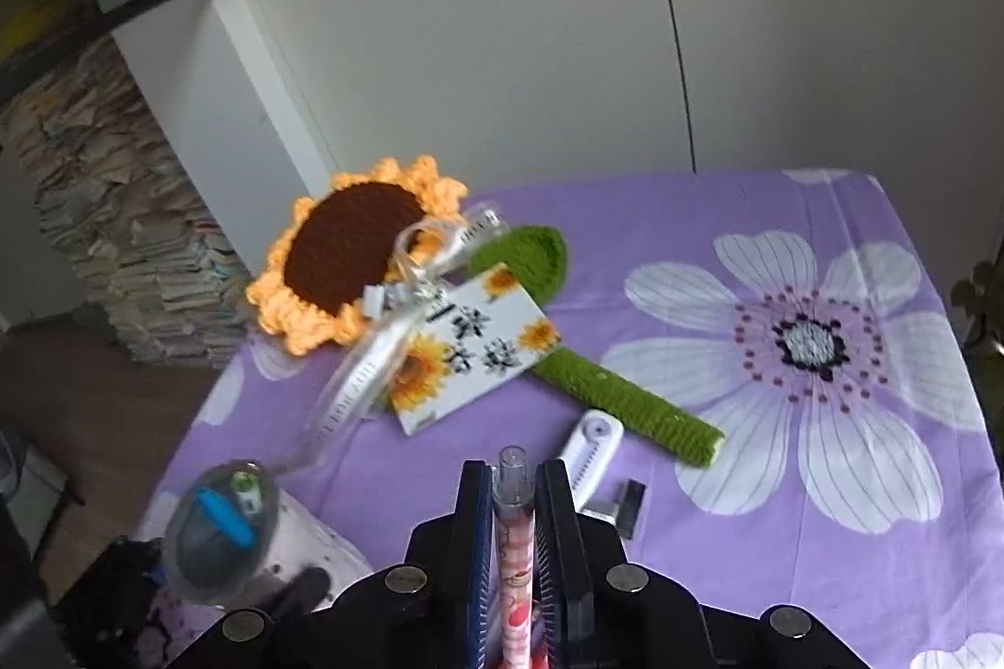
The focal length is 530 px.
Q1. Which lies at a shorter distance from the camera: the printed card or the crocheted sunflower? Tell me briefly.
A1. The printed card, it seems.

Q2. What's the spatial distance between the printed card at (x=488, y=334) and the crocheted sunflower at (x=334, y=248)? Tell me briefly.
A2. About 147 mm, straight-line.

